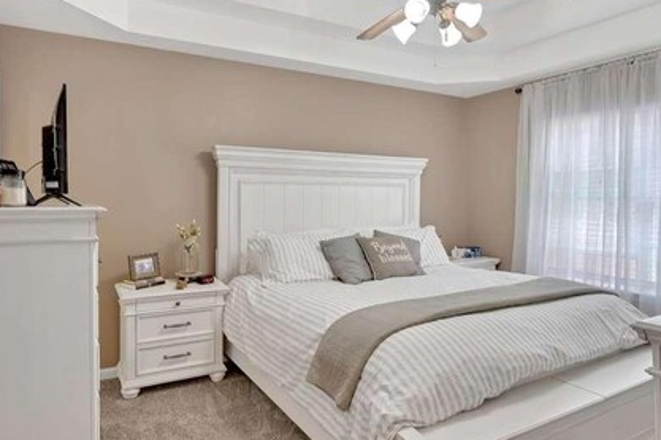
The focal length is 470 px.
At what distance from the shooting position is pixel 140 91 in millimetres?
3430

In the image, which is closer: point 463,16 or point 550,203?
point 463,16

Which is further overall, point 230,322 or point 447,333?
point 230,322

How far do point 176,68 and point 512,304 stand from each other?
287 cm

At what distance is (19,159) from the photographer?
308 cm

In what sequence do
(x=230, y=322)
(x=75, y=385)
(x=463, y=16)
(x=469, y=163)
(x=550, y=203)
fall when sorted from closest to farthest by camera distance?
1. (x=75, y=385)
2. (x=463, y=16)
3. (x=230, y=322)
4. (x=550, y=203)
5. (x=469, y=163)

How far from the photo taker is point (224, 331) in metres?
3.30

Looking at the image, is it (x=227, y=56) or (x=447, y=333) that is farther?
(x=227, y=56)

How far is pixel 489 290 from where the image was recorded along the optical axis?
2.69 metres

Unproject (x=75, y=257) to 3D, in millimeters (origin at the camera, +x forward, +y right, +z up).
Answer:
(1719, -914, -133)

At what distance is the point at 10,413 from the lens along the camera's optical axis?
1635 millimetres

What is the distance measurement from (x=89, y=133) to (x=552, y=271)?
3859 mm

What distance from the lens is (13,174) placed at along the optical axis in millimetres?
1810

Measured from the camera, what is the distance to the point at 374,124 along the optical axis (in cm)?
450

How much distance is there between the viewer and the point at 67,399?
1.72 meters

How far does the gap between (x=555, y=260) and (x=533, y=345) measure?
2328mm

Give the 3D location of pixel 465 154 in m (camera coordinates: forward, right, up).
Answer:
(5.08, 1.48, 0.72)

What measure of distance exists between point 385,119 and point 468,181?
124 centimetres

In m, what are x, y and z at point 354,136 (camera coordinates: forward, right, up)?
(4.37, 0.23, 0.78)

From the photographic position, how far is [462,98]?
200 inches

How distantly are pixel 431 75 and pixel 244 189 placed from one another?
2184 millimetres

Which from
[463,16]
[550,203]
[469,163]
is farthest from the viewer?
[469,163]

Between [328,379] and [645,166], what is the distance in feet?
9.84
